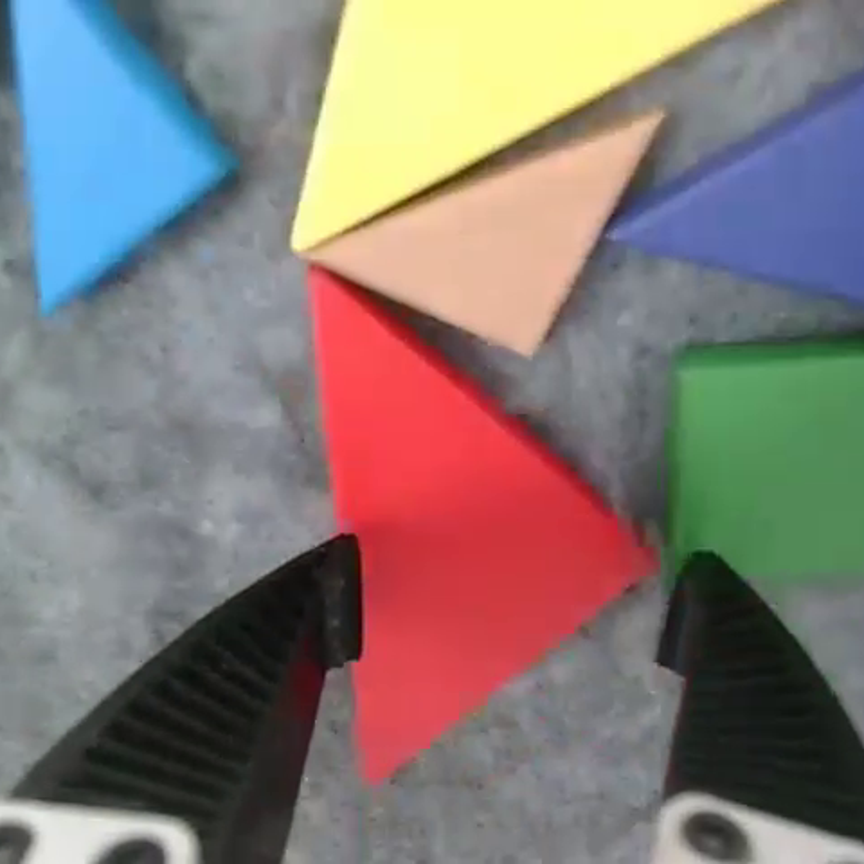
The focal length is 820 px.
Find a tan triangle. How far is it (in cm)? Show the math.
Pixel: (503, 243)
Endpoints: (478, 177), (548, 327)
Span in the image = √((548 - 478)² + (327 - 177)²) = 166 px
Actual span ≈ 2.5 cm
Distance = focal length × actual span / span in the image = 820 × 2.5 / 166 = 12.3 cm
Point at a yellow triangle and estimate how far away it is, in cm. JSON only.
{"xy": [492, 71], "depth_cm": 11.0}
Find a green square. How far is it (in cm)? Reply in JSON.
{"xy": [807, 458], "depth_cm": 13.2}
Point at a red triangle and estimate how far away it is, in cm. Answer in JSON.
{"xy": [456, 539], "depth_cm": 14.3}
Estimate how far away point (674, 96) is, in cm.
11.5
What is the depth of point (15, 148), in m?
0.121
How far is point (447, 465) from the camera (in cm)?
13.7
